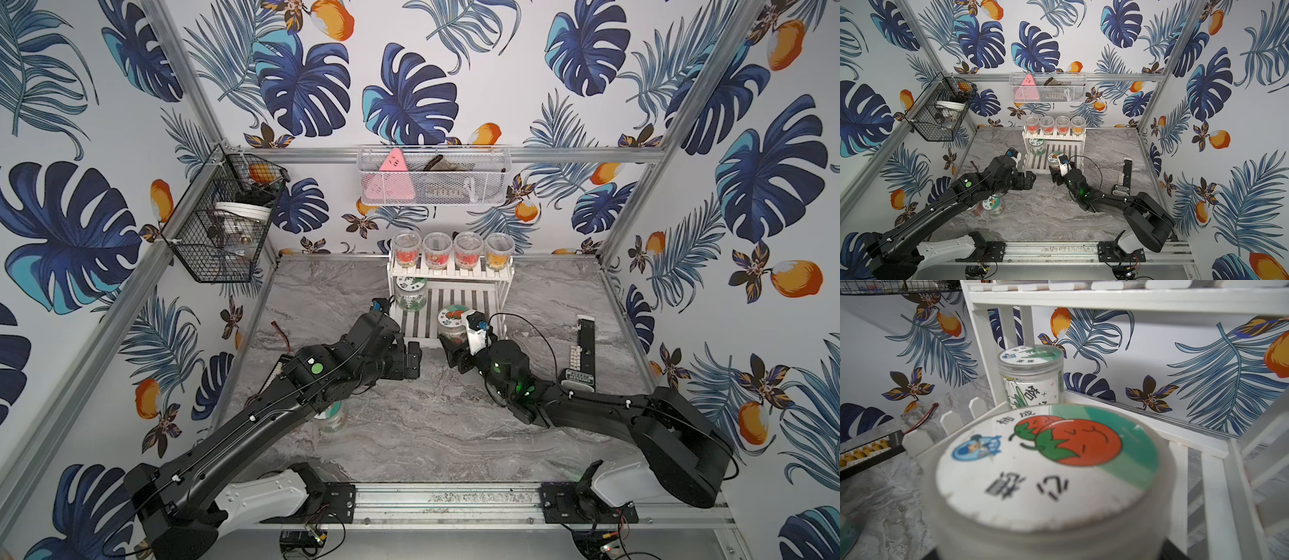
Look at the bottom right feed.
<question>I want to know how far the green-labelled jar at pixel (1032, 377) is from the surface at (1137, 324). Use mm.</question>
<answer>approximately 366 mm</answer>
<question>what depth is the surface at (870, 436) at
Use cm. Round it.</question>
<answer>approximately 39 cm</answer>
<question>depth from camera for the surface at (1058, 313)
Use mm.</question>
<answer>approximately 482 mm</answer>
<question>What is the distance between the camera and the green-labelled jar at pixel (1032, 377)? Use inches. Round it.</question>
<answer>approximately 7 in</answer>
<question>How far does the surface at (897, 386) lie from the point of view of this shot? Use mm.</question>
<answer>approximately 487 mm</answer>
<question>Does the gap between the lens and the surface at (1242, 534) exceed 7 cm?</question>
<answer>yes</answer>
